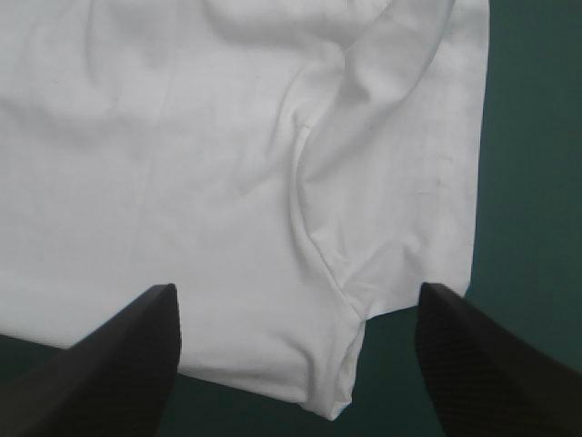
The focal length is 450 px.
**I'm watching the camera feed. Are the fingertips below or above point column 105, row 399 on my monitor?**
In the picture, the fingertips are above point column 105, row 399.

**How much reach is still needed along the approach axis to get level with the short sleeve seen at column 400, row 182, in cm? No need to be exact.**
The approach depth from the fingertips to the short sleeve seen at column 400, row 182 is about 16 cm.

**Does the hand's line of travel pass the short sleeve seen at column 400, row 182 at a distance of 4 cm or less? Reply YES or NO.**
NO

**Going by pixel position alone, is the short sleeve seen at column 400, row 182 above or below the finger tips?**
In the picture, the short sleeve seen at column 400, row 182 is above the finger tips.

